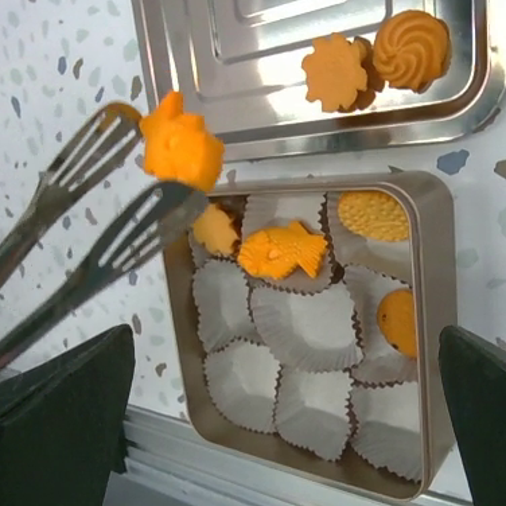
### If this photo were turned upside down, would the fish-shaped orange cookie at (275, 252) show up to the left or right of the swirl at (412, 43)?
Right.

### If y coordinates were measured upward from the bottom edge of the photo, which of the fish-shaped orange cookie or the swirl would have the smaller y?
The fish-shaped orange cookie.

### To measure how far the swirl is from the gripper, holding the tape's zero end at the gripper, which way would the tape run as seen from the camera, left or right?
Right.

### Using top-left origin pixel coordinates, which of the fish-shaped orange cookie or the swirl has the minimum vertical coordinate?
The swirl.

